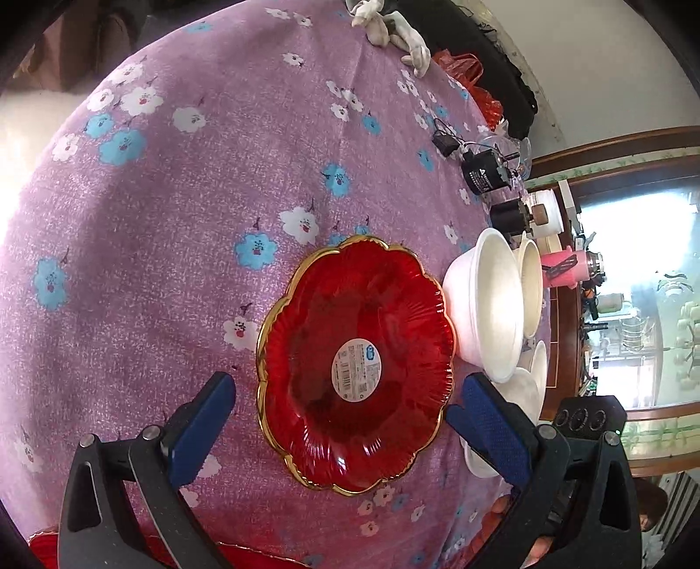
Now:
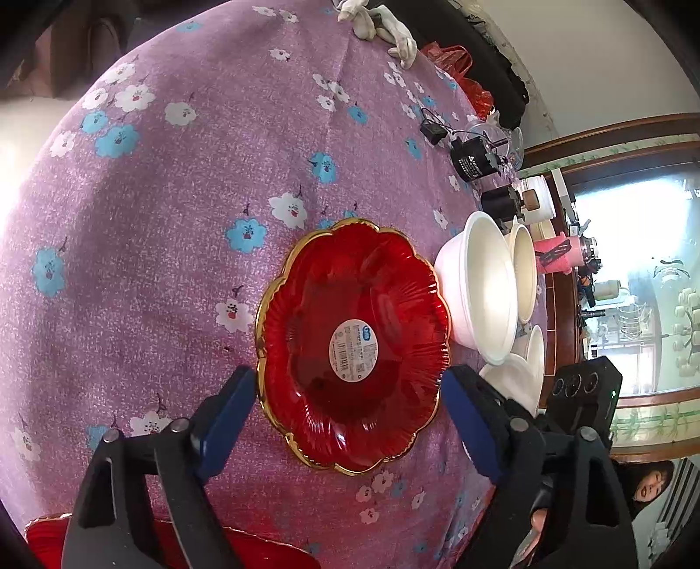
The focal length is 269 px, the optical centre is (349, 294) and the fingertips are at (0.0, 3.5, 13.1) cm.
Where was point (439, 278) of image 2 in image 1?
[447, 297]
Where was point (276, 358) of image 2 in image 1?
[278, 378]
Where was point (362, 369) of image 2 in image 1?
[364, 389]
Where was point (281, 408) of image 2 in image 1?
[281, 430]
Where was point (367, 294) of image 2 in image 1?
[373, 313]
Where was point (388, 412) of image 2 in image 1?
[389, 433]
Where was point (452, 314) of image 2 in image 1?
[459, 332]
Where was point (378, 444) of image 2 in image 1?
[377, 465]
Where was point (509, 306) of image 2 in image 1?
[516, 322]
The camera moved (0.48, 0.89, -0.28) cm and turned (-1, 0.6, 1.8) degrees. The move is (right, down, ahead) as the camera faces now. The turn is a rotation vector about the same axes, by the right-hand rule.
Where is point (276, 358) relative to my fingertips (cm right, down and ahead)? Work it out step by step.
In image 1: (278, 378)
Lens distortion: too large to triangulate
Depth by eye ≈ 12.9 cm
Right of the camera ≈ -3.6 cm
Down from the camera ≈ 3.2 cm
Offset = (right, down, depth) - fingertips = (-3.6, 3.2, 12.9) - (0.0, 3.5, 13.1) = (-3.6, -0.3, -0.2) cm
If I closed now, would that point be between the fingertips? maybe
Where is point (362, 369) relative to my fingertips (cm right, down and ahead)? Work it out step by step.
In image 1: (364, 389)
Lens distortion: too large to triangulate
Depth by eye ≈ 18.6 cm
Right of the camera = (x - centre x) · depth / focal length = (362 - 349) · 18.6 / 269 = 0.9 cm
Down from the camera = (y - centre y) · depth / focal length = (369 - 294) · 18.6 / 269 = 5.2 cm
Offset = (right, down, depth) - fingertips = (0.9, 5.2, 18.6) - (0.0, 3.5, 13.1) = (0.9, 1.7, 5.5) cm
If I closed now, would that point be between the fingertips? no
